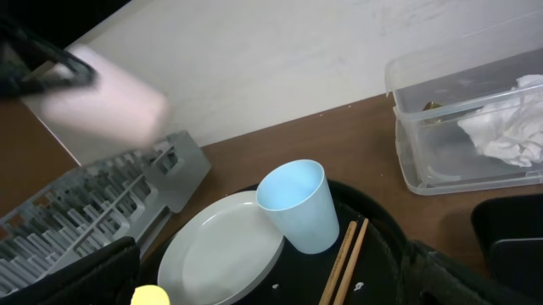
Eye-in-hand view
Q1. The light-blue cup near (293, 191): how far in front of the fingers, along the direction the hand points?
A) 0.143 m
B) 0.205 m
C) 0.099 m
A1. B) 0.205 m

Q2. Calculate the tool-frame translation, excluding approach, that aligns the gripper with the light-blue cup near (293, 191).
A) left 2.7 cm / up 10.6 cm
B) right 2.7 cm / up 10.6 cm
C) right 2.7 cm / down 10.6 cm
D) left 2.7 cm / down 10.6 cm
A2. C) right 2.7 cm / down 10.6 cm

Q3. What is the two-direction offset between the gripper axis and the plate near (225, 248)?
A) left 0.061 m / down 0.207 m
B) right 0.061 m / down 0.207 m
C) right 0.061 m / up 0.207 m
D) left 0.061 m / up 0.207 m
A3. A) left 0.061 m / down 0.207 m

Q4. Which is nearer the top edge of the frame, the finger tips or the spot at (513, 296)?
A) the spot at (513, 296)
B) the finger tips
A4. B) the finger tips

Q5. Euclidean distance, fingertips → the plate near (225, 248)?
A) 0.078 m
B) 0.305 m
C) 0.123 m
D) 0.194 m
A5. B) 0.305 m

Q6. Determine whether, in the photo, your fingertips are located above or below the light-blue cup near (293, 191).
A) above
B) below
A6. B) below

